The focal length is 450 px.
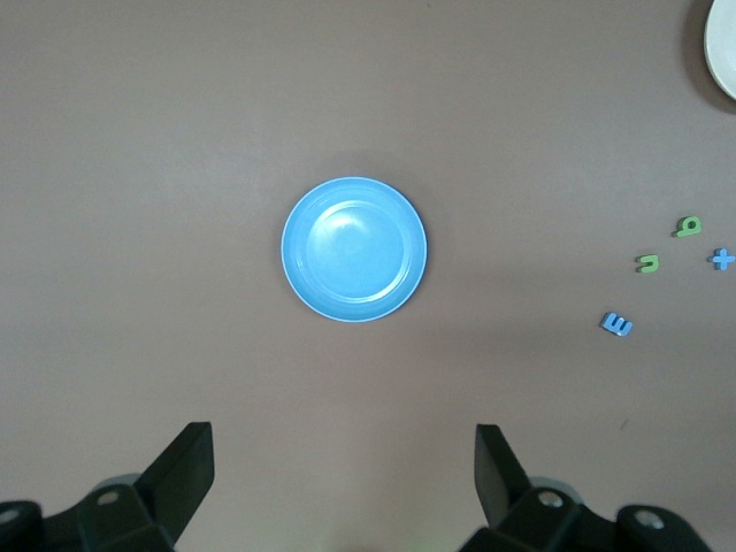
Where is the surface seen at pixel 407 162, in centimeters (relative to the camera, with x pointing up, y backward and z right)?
(16.4, -61.9, 5.0)

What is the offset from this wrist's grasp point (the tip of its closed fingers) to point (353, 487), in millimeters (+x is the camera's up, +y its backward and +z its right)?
(-257, -524, -18)

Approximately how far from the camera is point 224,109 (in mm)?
618

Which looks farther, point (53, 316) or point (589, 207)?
point (53, 316)

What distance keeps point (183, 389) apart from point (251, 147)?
14.78 inches

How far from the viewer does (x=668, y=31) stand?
58.3cm

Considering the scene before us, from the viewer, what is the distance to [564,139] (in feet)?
1.989

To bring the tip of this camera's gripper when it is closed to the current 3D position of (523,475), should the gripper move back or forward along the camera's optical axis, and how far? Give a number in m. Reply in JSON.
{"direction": "back", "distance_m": 0.048}

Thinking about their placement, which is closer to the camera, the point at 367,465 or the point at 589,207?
the point at 589,207

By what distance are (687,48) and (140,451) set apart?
973 mm

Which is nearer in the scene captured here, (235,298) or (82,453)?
(235,298)

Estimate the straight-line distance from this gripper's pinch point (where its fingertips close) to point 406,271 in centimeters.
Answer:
47.1

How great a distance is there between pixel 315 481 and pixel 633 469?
0.483m

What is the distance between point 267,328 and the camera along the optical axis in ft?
2.162

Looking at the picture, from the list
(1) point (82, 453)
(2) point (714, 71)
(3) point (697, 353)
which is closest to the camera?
(2) point (714, 71)

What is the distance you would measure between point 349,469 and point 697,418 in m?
0.525

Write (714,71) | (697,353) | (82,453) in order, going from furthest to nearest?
1. (82,453)
2. (697,353)
3. (714,71)

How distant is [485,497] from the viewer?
0.134 meters

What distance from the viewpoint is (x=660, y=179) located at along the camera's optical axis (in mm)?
608

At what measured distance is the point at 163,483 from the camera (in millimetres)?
116

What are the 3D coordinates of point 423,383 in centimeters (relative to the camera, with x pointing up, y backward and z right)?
(-15.2, -66.1, 7.7)

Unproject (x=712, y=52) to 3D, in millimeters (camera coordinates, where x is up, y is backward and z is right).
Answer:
(292, -565, 434)

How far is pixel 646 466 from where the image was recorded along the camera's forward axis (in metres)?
0.666

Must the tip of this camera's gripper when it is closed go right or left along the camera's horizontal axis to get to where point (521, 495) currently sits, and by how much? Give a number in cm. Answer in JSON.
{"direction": "right", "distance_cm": 4.9}

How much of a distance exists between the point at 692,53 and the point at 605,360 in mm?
429

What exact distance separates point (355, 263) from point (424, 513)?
0.404 metres

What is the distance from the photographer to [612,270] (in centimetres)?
62.8
